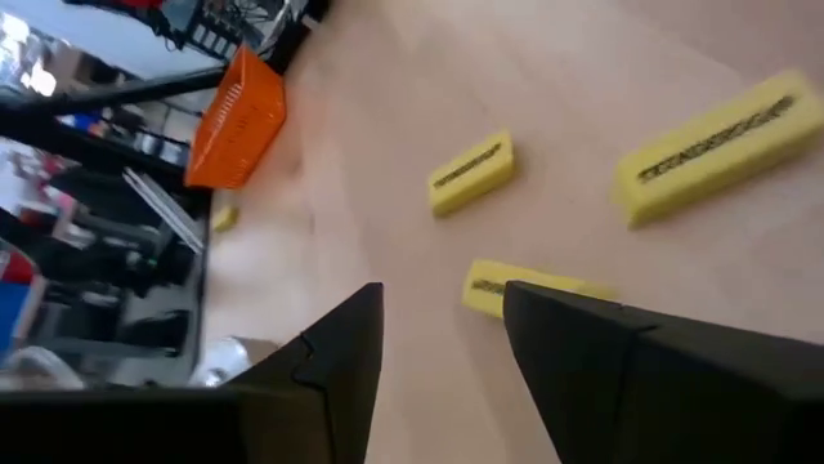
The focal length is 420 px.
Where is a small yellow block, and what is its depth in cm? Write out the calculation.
Position in the image: (760, 129)
Opposite edges: (701, 116), (734, 182)
Size in the image = √((734 - 701)² + (182 - 116)²) = 74 px
Real size ≈ 2.2 cm
Distance from the camera = focal length × real size / size in the image = 420 × 2.2 / 74 = 12.5 cm
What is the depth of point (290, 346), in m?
0.072
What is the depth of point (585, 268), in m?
0.154
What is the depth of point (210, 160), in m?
0.469
